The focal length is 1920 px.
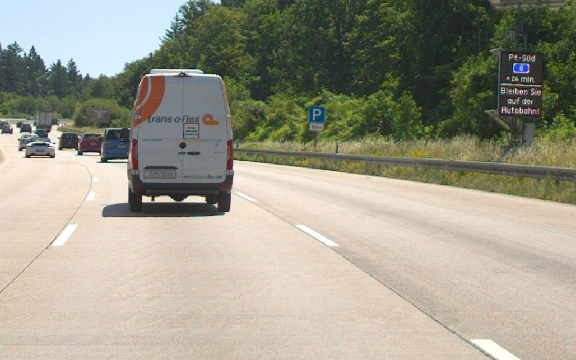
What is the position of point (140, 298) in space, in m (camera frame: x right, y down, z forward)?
(-1.36, 1.09, 17.67)

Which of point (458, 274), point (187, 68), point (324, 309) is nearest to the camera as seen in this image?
point (324, 309)

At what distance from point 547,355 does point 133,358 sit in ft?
9.42

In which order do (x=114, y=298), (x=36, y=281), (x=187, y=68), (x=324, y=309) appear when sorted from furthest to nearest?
(x=187, y=68), (x=36, y=281), (x=114, y=298), (x=324, y=309)

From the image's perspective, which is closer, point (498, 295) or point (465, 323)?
point (465, 323)

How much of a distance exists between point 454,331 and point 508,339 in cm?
61

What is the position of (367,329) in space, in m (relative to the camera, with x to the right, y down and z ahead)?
(0.62, 1.16, 15.07)

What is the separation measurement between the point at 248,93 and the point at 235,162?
1277 millimetres

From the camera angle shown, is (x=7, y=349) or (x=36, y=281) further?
(x=36, y=281)

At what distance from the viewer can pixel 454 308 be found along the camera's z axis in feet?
55.6

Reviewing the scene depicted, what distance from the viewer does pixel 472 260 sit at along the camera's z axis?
23.4 m

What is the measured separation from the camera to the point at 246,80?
34.9 metres

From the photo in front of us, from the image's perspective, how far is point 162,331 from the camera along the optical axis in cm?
1477

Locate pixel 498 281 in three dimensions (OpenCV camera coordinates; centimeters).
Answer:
(218, 104, 2001)

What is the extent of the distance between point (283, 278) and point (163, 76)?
14821 millimetres

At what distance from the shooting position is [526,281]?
65.2 feet

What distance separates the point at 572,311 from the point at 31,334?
4965mm

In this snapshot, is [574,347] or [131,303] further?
[131,303]

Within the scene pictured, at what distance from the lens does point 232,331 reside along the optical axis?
14.8 m

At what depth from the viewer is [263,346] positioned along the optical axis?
544 inches

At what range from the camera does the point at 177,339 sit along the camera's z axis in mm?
14227

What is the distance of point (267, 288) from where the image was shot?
1885cm

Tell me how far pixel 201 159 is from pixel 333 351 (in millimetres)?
21035
